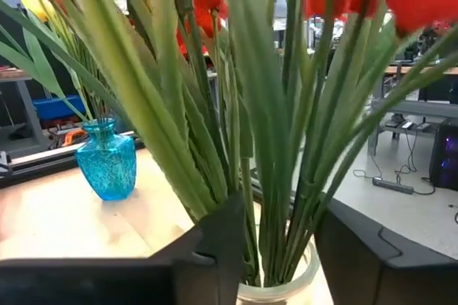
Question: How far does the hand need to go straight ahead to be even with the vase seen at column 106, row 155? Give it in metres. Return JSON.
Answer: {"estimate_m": 0.291}

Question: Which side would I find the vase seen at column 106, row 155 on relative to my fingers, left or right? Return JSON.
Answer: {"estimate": "left"}

